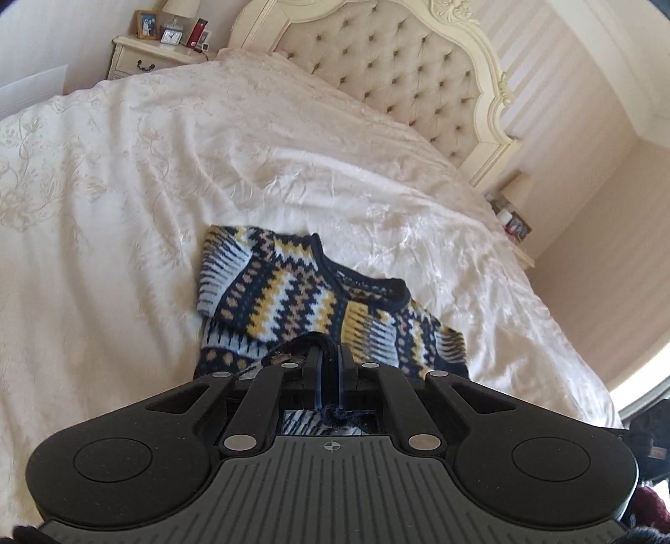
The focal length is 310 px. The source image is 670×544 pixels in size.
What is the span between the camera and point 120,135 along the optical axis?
1.228 feet

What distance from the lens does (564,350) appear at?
2.593 feet

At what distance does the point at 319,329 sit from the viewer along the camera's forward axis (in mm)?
370

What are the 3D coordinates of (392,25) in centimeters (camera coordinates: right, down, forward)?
(32.4, -134.7, 122.0)

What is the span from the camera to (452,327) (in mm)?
554

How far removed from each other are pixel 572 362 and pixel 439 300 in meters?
0.536

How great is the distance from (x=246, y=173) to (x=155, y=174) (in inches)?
7.14

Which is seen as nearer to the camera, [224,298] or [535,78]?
[224,298]

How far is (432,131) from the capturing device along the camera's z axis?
5.321 ft

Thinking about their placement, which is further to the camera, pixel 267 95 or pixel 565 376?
pixel 267 95

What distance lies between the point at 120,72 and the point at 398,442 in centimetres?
189.6

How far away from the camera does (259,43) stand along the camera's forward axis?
130.0 cm

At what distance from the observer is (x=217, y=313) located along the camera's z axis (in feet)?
0.958

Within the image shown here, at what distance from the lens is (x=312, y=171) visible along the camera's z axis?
0.682 meters

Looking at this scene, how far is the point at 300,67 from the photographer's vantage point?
4.560 ft

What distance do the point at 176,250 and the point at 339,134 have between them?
933mm

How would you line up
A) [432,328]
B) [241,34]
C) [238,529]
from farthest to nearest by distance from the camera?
[241,34] → [432,328] → [238,529]

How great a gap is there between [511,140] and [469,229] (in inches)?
41.85

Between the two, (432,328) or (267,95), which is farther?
(267,95)

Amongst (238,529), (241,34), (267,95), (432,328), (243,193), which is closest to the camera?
(238,529)

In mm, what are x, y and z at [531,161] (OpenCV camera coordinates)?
(1385, -819, 1725)

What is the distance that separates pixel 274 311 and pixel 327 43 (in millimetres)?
1603

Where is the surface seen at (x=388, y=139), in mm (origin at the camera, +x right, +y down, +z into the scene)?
(251, -623, 1272)
